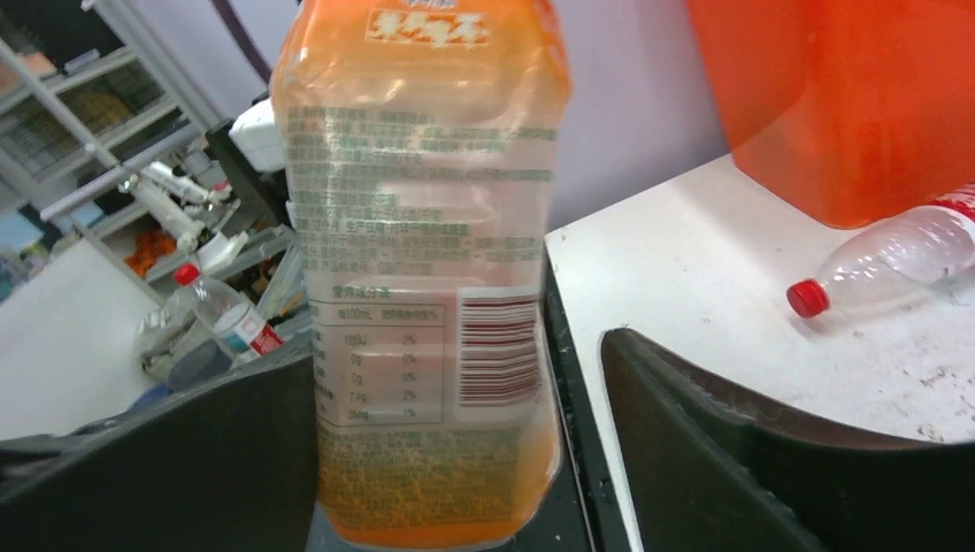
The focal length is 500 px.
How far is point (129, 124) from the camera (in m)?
2.500
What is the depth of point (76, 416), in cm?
202.6
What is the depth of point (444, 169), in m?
0.099
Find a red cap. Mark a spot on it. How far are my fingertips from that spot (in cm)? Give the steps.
Where the fingertips would meet: at (473, 336), depth: about 14.9 cm
Red cap: at (807, 296), depth: about 42.9 cm
Forward = object depth - fingertip depth = 42.9 - 14.9 = 28.0 cm
Right of the fingertips: about 28.3 cm
Down from the fingertips: about 0.0 cm
Distance = sqrt(forward^2 + right^2 + down^2) = sqrt(28.0^2 + 28.3^2 + 0.0^2) = 39.8 cm
